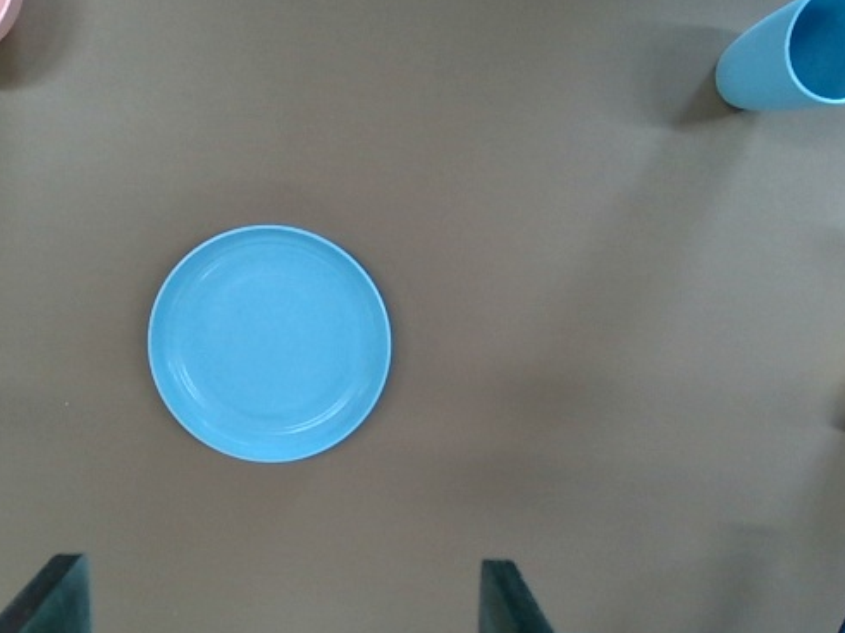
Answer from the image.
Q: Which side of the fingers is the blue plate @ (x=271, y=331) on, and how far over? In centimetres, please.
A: Just about 3.9 centimetres to the left.
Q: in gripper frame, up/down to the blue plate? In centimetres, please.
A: Looks like 1.4 centimetres up.
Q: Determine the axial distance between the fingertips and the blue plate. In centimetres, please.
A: 40.7 centimetres in the pointing direction.
